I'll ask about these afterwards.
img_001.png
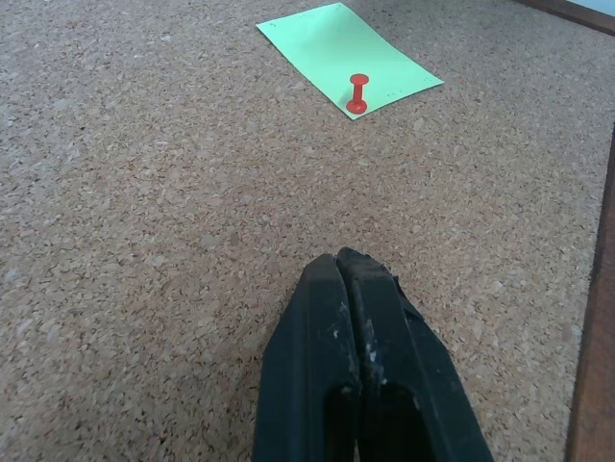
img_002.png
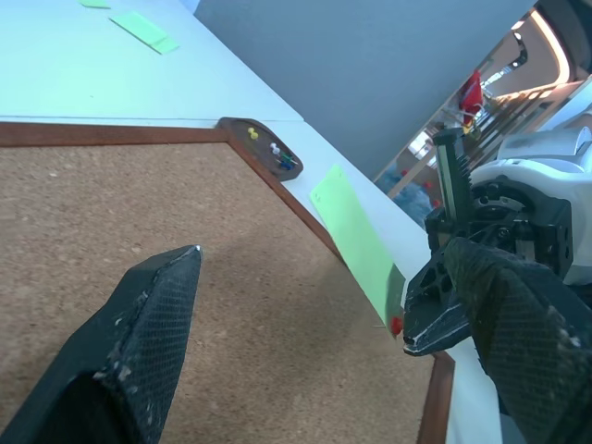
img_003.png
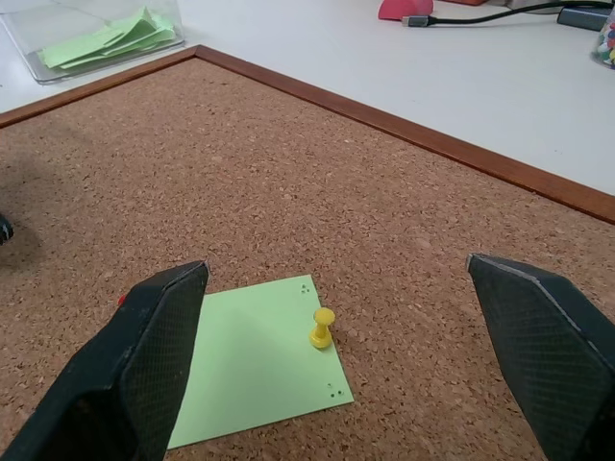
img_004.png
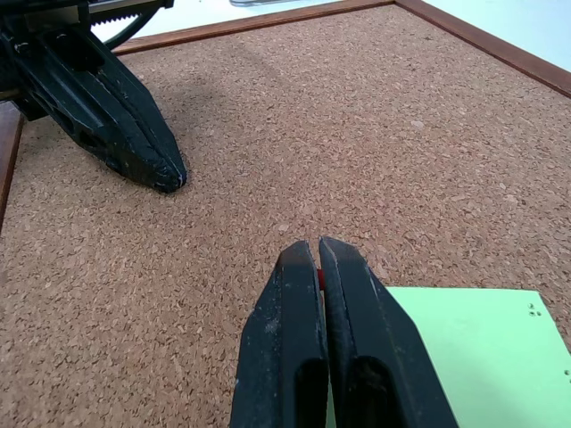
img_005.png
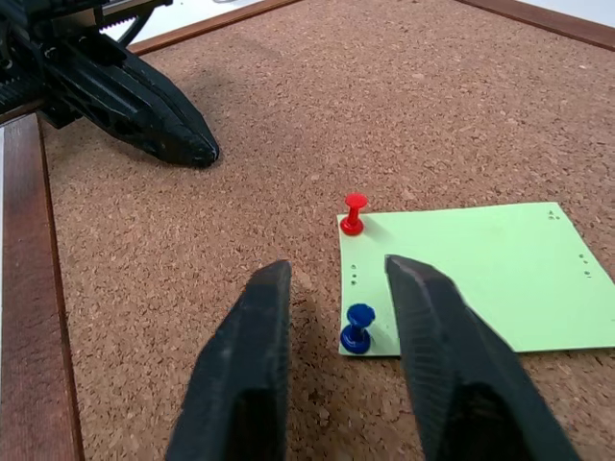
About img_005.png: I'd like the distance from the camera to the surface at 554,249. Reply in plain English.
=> The image puts the surface at 554,249 at a depth of 112 mm.
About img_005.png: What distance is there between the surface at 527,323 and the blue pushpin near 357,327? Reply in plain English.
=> Taking depth into account, the surface at 527,323 and the blue pushpin near 357,327 are 48 mm apart.
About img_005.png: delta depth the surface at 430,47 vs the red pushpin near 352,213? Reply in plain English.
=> The front-to-back separation from the red pushpin near 352,213 back to the surface at 430,47 is 82 mm.
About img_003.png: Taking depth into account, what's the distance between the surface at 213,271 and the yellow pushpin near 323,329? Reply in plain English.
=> distance from the surface at 213,271 to the yellow pushpin near 323,329 is roughly 54 mm
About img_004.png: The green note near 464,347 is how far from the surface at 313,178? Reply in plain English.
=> The surface at 313,178 and the green note near 464,347 are 78 mm apart.
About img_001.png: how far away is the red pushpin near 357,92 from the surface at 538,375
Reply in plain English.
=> The real-world distance between the surface at 538,375 and the red pushpin near 357,92 is approximately 109 mm.
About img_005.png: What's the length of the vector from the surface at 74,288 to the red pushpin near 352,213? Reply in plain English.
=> Straight-line distance, the surface at 74,288 to the red pushpin near 352,213: 96 mm.
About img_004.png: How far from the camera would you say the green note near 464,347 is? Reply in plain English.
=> The green note near 464,347 sits 92 mm from the camera.
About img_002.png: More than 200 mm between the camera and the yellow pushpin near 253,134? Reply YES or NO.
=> YES
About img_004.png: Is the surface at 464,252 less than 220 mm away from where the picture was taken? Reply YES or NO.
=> YES
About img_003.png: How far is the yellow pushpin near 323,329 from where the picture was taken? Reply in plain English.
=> The camera sees the yellow pushpin near 323,329 at a depth of 121 mm.
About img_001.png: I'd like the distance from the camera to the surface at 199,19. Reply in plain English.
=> Along the camera's viewing axis, the surface at 199,19 is 168 mm out.
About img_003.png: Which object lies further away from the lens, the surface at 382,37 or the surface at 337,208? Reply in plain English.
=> Seen from the camera, of the surface at 382,37 and the surface at 337,208 the further one is the surface at 382,37.
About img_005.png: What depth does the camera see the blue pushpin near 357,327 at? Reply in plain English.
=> The blue pushpin near 357,327 has a depth from the camera of 87 mm.
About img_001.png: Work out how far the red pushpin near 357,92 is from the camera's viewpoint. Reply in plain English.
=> The camera depth at the red pushpin near 357,92 is 142 mm.
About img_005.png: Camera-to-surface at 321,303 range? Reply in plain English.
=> The camera sees the surface at 321,303 at a depth of 110 mm.
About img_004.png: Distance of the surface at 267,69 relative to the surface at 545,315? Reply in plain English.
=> Measured point to point, the surface at 545,315 and the surface at 267,69 are 174 mm apart.
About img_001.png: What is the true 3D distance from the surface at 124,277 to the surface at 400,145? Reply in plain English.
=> The vector from the surface at 124,277 to the surface at 400,145 has a length of 100 mm.
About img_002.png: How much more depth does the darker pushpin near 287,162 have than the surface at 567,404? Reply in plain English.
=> From the viewpoint, the darker pushpin near 287,162 is farther than the surface at 567,404 by approximately 347 mm.
